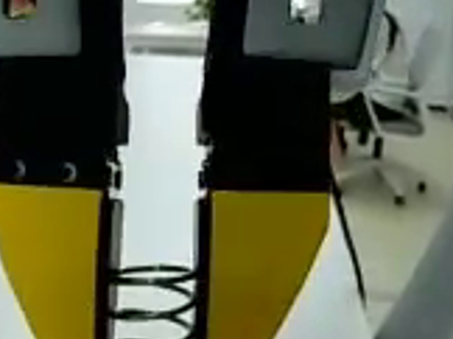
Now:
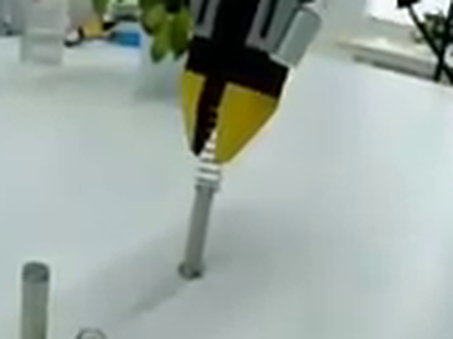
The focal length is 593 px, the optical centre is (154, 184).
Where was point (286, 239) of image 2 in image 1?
hidden
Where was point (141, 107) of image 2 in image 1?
out of view
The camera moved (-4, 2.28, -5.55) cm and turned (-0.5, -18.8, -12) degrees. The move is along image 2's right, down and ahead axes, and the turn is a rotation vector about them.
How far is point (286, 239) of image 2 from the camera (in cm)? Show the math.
In image 1: hidden, so can't triangulate
Depth by eye ≈ 44.6 cm
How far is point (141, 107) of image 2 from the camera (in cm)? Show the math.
In image 1: out of view, so can't triangulate
Depth by eye ≈ 83.0 cm
